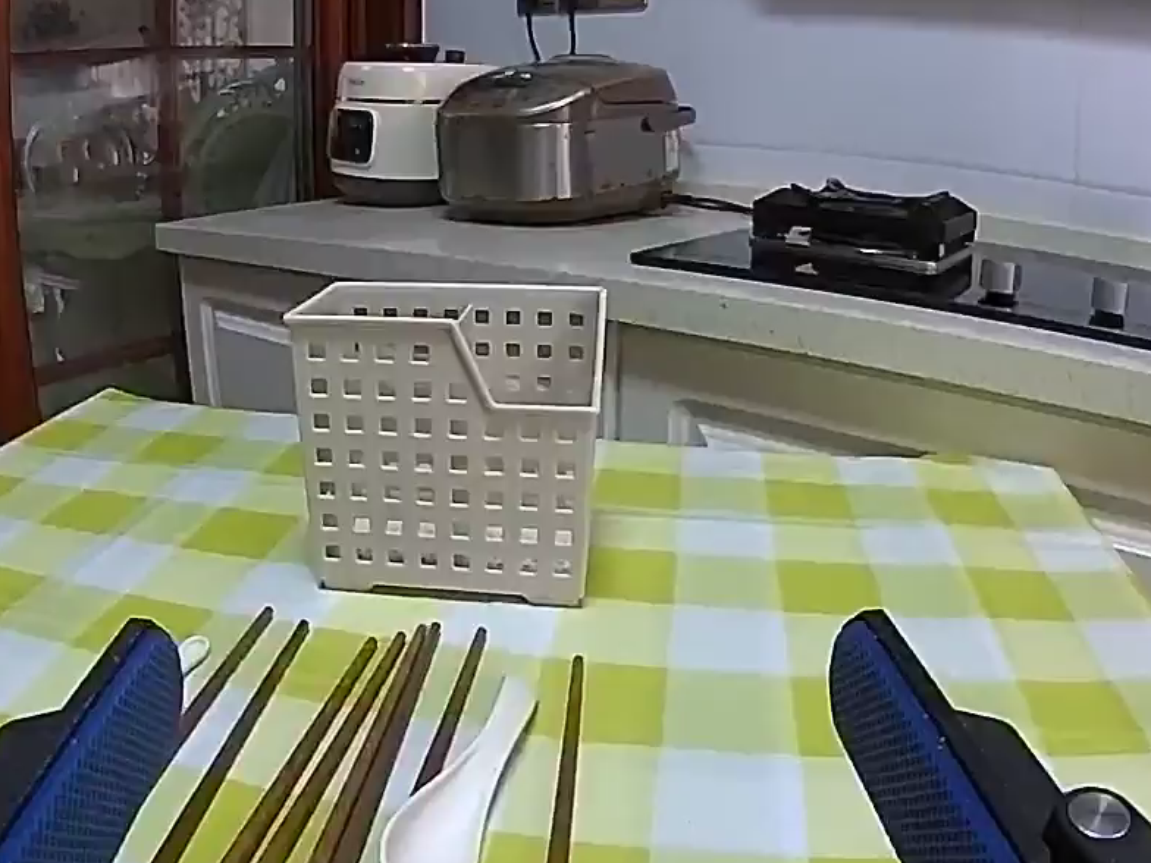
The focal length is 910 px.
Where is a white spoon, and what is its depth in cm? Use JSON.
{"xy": [432, 847], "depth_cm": 27.3}
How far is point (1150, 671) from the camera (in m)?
0.355
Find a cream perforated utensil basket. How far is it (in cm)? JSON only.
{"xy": [448, 410], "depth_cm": 41.8}
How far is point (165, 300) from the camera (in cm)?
149.1
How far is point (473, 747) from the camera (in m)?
0.318
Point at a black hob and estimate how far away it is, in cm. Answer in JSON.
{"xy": [1003, 285], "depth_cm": 67.6}
